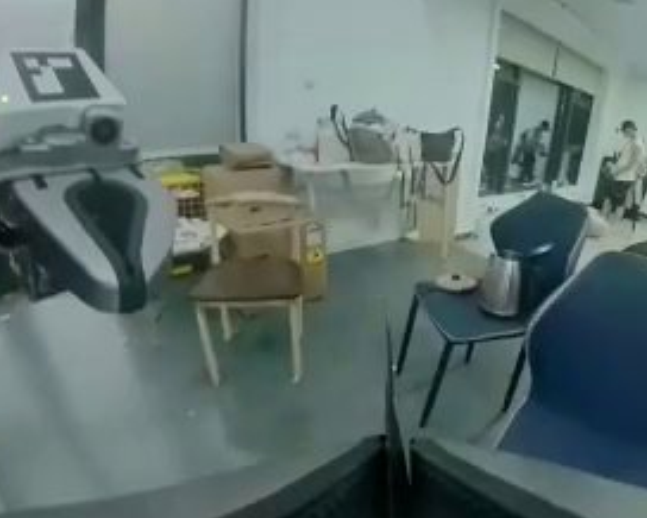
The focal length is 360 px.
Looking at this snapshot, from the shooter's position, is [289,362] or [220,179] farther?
[220,179]

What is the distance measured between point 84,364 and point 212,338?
679mm

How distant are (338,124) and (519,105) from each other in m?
3.379

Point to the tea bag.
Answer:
(393, 407)

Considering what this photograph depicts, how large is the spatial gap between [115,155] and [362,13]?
9.829 ft

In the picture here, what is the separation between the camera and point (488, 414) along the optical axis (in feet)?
4.385

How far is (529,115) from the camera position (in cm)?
429.2

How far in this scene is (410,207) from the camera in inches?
128.22

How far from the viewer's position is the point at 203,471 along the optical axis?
118.4 centimetres

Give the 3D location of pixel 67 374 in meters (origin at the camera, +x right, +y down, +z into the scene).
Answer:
(-1.283, 0.552, 1.622)

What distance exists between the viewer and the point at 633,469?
53.6cm

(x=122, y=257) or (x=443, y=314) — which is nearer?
(x=122, y=257)

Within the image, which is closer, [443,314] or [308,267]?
[443,314]

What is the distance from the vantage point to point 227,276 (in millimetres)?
1533

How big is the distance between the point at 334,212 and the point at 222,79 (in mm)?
1335

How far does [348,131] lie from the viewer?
7.367 ft

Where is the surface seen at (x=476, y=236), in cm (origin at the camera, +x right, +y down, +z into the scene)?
(167.3, -25.5, 371.2)

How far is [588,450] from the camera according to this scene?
0.615m
